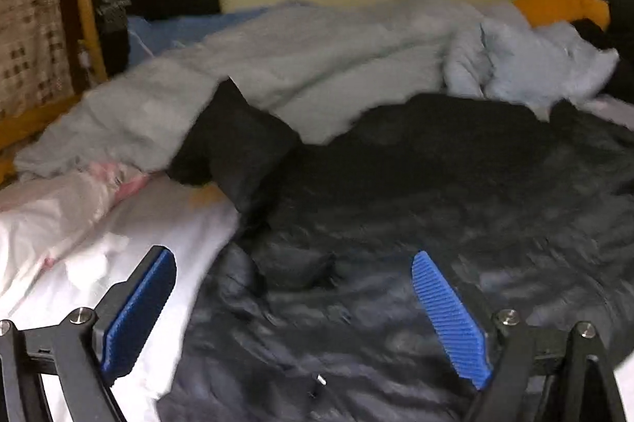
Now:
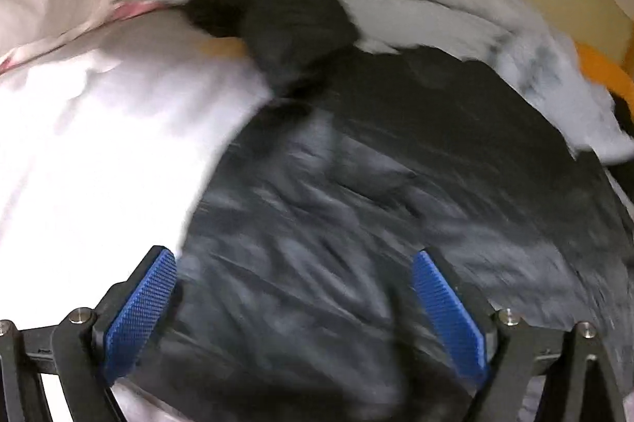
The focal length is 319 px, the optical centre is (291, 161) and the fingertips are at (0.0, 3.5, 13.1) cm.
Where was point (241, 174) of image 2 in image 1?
[214, 295]
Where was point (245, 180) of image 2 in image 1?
[215, 301]
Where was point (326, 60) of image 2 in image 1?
[274, 176]
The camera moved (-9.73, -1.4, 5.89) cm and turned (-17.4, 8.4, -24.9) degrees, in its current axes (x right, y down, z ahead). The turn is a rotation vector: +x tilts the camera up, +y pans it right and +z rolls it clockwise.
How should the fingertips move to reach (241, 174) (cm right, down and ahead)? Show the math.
Match in image 1: (214, 295)
Lens distortion: too large to triangulate
Depth by eye ≈ 19.3 cm
Right of the camera = (x - centre x) * depth / focal length = (241 - 291) * 19.3 / 319 = -3.0 cm
Down from the camera = (y - centre y) * depth / focal length = (174 - 161) * 19.3 / 319 = 0.8 cm
Offset = (right, down, depth) - fingertips = (-3.0, 0.8, 19.3) - (0.0, 3.5, 13.1) = (-3.0, -2.7, 6.2) cm
Is that point where the fingertips would close? no
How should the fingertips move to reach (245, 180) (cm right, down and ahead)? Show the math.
Match in image 1: (215, 301)
Lens distortion: too large to triangulate
Depth by eye ≈ 19.1 cm
Right of the camera = (x - centre x) * depth / focal length = (245 - 291) * 19.1 / 319 = -2.8 cm
Down from the camera = (y - centre y) * depth / focal length = (180 - 161) * 19.1 / 319 = 1.1 cm
Offset = (right, down, depth) - fingertips = (-2.8, 1.1, 19.1) - (0.0, 3.5, 13.1) = (-2.8, -2.4, 6.0) cm
Is that point where the fingertips would close? no
